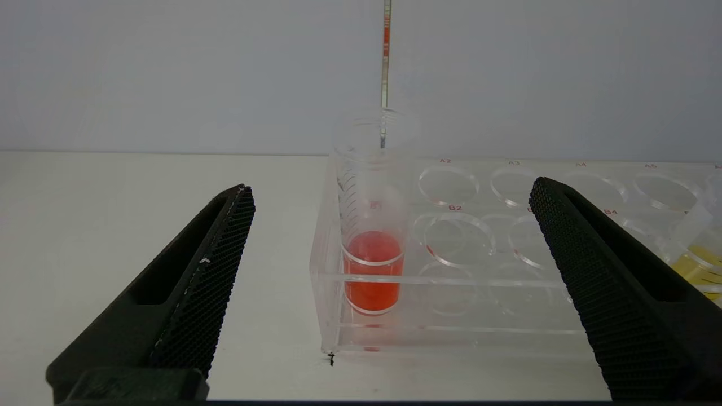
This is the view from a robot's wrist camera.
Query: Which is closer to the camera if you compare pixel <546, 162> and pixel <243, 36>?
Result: pixel <243, 36>
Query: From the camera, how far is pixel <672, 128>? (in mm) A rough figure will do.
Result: 293 millimeters
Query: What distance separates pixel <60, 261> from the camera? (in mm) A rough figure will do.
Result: 237 millimeters
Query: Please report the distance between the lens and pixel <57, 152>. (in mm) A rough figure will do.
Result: 326 millimeters
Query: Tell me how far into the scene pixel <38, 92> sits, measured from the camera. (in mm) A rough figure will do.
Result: 290 millimeters
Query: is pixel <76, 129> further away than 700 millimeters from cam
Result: no
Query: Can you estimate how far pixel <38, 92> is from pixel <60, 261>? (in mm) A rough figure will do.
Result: 150 millimeters
